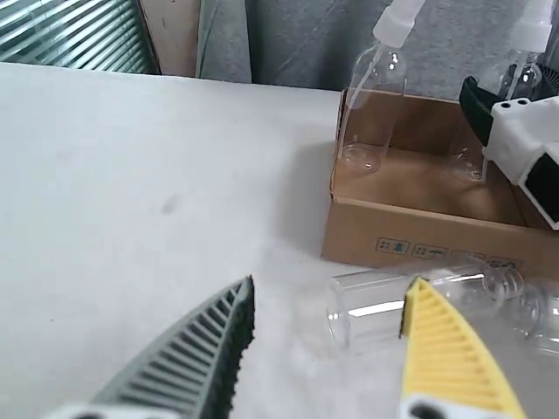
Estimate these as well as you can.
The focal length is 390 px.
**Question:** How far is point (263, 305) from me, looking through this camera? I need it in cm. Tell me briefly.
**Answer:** Around 27.1 centimetres.

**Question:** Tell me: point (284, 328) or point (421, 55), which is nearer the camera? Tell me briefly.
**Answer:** Point (284, 328) is nearer.

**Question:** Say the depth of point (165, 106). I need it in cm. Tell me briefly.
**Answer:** The camera is 45.0 centimetres from point (165, 106).

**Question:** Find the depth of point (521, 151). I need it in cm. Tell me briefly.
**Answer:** 25.5 centimetres, roughly.

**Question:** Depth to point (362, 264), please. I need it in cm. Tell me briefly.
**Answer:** It's 29.4 centimetres away.

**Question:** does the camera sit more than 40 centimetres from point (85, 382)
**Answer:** nope

